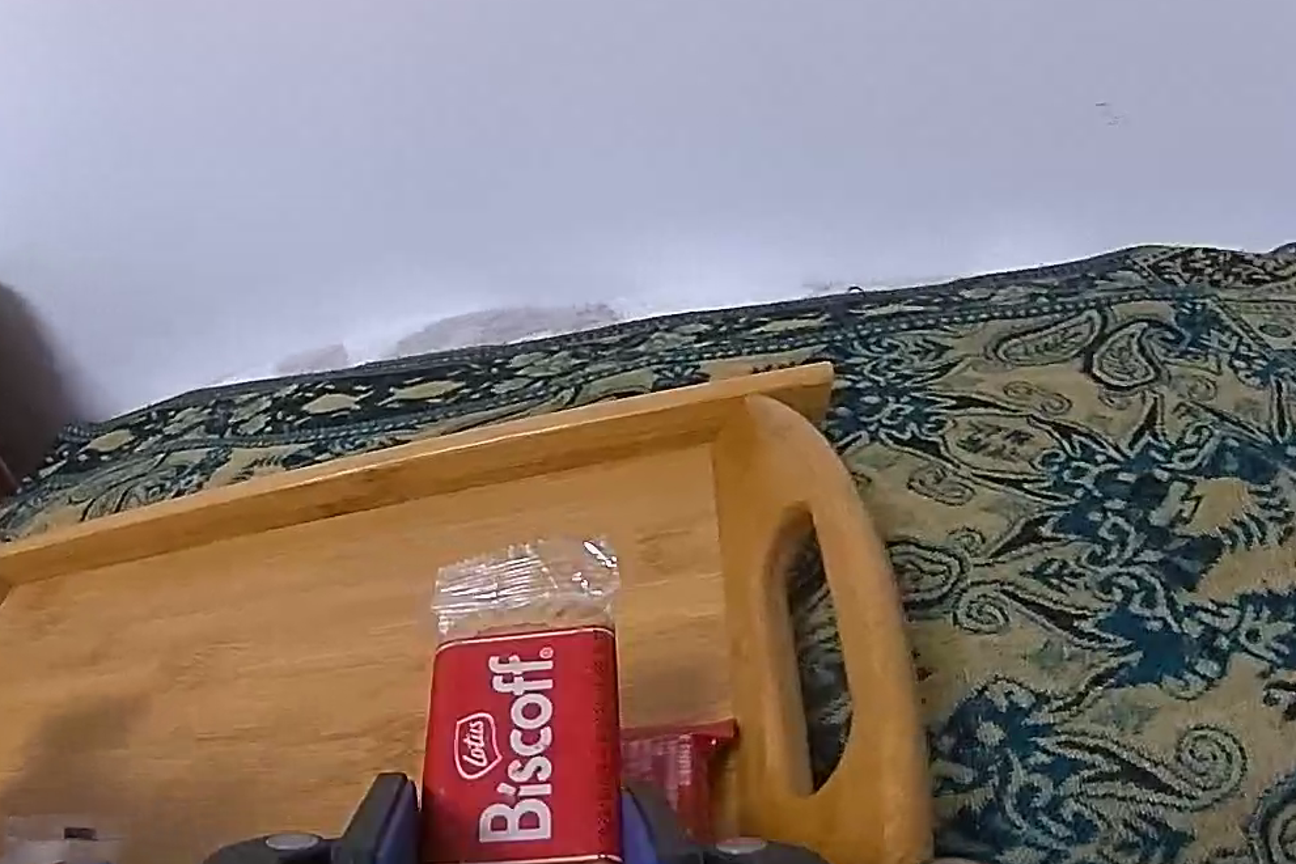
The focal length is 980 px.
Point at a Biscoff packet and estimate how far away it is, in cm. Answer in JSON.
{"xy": [519, 766], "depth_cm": 14.2}
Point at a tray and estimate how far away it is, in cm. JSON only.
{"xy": [199, 670], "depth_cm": 29.2}
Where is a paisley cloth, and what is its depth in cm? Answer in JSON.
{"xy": [1232, 536], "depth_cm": 21.6}
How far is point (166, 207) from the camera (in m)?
0.538
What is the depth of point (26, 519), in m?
0.492
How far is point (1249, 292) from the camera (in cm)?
32.4
